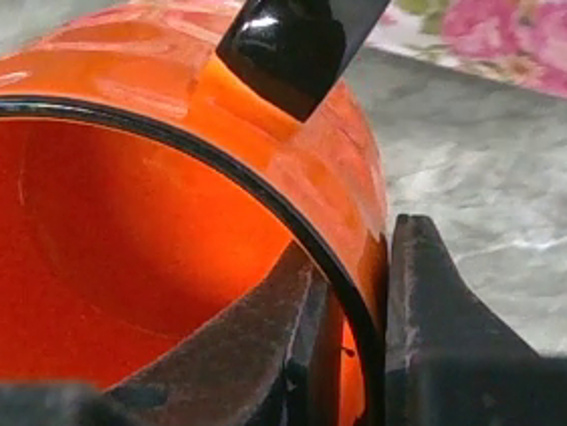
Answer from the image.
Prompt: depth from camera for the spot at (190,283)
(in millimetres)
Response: approximately 180 millimetres

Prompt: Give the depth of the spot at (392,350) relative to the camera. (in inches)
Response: approximately 3.4 inches

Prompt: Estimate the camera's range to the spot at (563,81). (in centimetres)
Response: approximately 27.4 centimetres

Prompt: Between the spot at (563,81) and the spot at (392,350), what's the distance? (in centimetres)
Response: approximately 21.1 centimetres

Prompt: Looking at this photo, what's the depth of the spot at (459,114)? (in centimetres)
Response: approximately 29.3 centimetres

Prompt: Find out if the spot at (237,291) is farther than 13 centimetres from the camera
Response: yes

